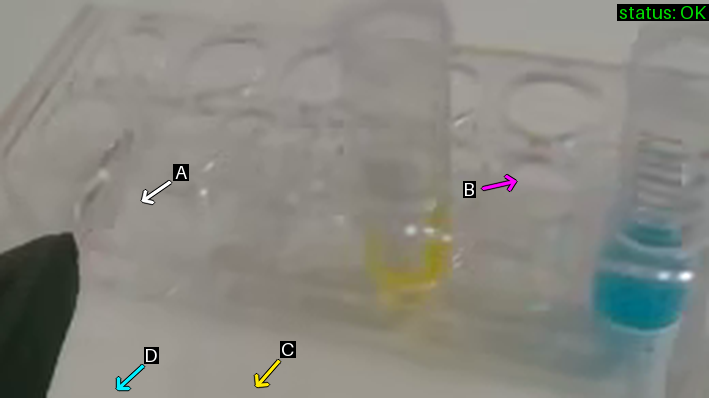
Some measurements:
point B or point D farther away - point B
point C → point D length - 5.0 centimetres
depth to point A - 34.2 centimetres
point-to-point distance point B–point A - 14.8 centimetres
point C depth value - 30.3 centimetres
